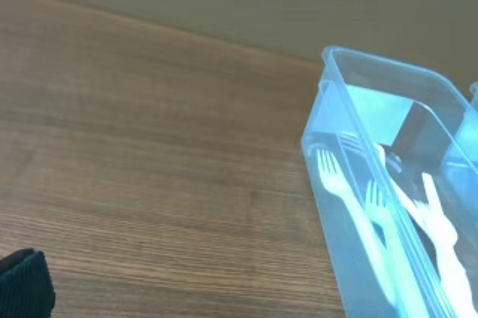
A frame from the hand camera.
Q1. Is the white plastic fork at (333,178) left or right of the gripper, and by how much? Give it in centimetres.
A1. 4 centimeters right

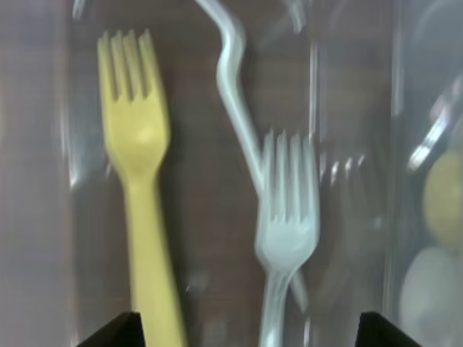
Q2. Is the white fork at (289,201) left or right of the gripper, and by how much? Give it in centimetres.
A2. 2 centimeters right

